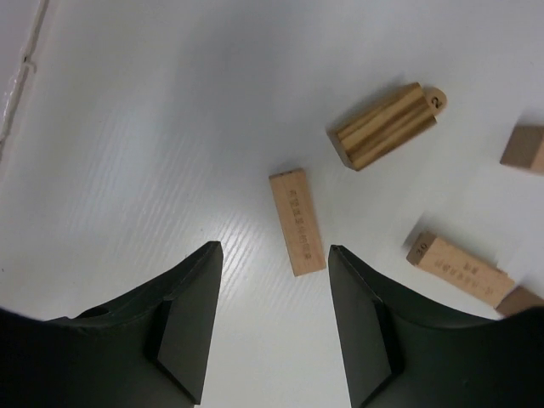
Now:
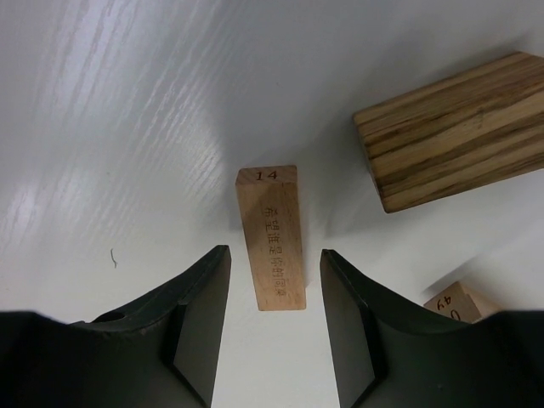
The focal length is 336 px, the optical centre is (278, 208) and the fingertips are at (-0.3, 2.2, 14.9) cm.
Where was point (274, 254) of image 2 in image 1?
[298, 224]
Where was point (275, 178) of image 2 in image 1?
[291, 173]
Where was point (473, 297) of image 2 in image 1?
[439, 240]
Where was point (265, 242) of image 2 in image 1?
[292, 216]
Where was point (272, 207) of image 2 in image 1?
[293, 190]
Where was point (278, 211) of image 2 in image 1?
[296, 192]
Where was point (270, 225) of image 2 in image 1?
[293, 203]
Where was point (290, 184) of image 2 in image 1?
[301, 173]
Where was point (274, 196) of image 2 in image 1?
[293, 182]
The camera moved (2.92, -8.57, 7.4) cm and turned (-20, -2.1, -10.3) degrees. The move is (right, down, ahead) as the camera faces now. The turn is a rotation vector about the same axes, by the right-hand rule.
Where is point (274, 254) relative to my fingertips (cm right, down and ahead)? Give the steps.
In image 1: (298, 224)
Lens distortion: small
With the camera's turn undone = (298, 224) rotated by (20, 2.1, 10.3) degrees = (319, 109)
Parallax in y = 109 − 254 = -145 px
Pixels from centre = 109 − 208 = -99 px
Depth = (focal length × move down − pixels from centre × move ahead) ÷ parallax = (336 × (-8.57) − (-99) × 7.4) ÷ (-145) = (-2879.52 − (-732.6)) ÷ (-145) = -2146.92 ÷ (-145) = 14.8 cm
Right of the camera = (x − centre x) × depth ÷ focal length = (274 − 278) × 14.8 ÷ 336 = -0.2 cm
Down from the camera = (y − centre y) × depth ÷ focal length = (254 − 208) × 14.8 ÷ 336 = 2.0 cm
Offset = (right, down, depth) − fingertips = (-0.2, 2.0, 14.8) − (-0.3, 2.2, 14.9) = (0.1, -0.2, -0.1) cm
Between the fingers? yes
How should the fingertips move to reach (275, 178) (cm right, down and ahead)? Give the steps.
In image 1: (291, 173)
Lens distortion: small
With the camera's turn undone = (291, 173) rotated by (20, 2.1, 10.3) degrees = (323, 50)
Parallax in y = 50 − 178 = -128 px
Pixels from centre = 50 − 208 = -158 px
Depth = (focal length × move down − pixels from centre × move ahead) ÷ parallax = (336 × (-8.57) − (-158) × 7.4) ÷ (-128) = (-2879.52 − (-1169.2)) ÷ (-128) = -1710.32 ÷ (-128) = 13.4 cm
Right of the camera = (x − centre x) × depth ÷ focal length = (275 − 278) × 13.4 ÷ 336 = -0.1 cm
Down from the camera = (y − centre y) × depth ÷ focal length = (178 − 208) × 13.4 ÷ 336 = -1.2 cm
Offset = (right, down, depth) − fingertips = (-0.1, -1.2, 13.4) − (-0.3, 2.2, 14.9) = (0.2, -3.4, -1.5) cm
Between the fingers? no
